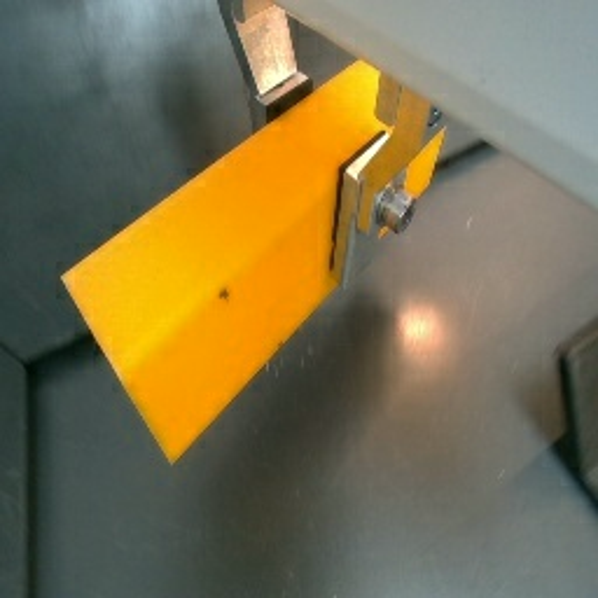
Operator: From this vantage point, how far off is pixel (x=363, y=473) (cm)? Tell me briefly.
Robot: Pixel (x=363, y=473) appears at a camera distance of 15.5 centimeters.
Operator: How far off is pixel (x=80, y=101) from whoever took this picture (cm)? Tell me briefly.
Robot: The distance between the lens and pixel (x=80, y=101) is 17.9 centimeters.
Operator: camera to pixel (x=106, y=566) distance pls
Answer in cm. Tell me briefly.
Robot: The camera is separated from pixel (x=106, y=566) by 14.0 centimeters.
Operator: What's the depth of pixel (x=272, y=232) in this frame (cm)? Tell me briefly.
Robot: The image puts pixel (x=272, y=232) at a depth of 9.9 centimeters.
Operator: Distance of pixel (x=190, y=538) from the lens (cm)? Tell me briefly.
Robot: The depth of pixel (x=190, y=538) is 14.5 centimeters.
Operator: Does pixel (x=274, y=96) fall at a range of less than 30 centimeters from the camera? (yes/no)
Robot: yes
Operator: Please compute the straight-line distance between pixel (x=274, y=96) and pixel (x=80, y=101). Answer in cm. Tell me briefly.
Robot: The distance separating pixel (x=274, y=96) and pixel (x=80, y=101) is roughly 11.5 centimeters.
